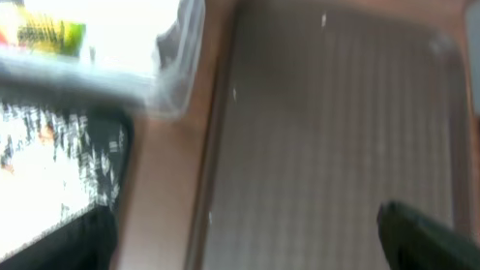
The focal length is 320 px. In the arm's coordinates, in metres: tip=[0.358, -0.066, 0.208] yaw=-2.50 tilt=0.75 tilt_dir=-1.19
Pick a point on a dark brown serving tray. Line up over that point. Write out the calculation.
Dark brown serving tray: at (338, 134)
Spot straight below the gripper: (189, 199)
Offset right in the picture: about 0.157 m
Offset up in the picture: about 0.070 m
Picture right, in the arm's axes = (cos(yaw), sin(yaw)) = (cos(-2.50), sin(-2.50)) = (-0.801, -0.598)
Picture up, in the arm's axes = (-sin(yaw), cos(yaw)) = (0.598, -0.801)
Move = offset right * picture right + offset up * picture up = 0.157 * (-0.801, -0.598) + 0.070 * (0.598, -0.801) = (-0.084, -0.150) m
Goal = tip + move = (0.358, -0.066) + (-0.084, -0.150) = (0.274, -0.216) m
Length of the move = sqrt((-0.084)^2 + (-0.150)^2) = 0.172 m
Already lined up (within 0.02 m)? 0.172 >= 0.02, so no
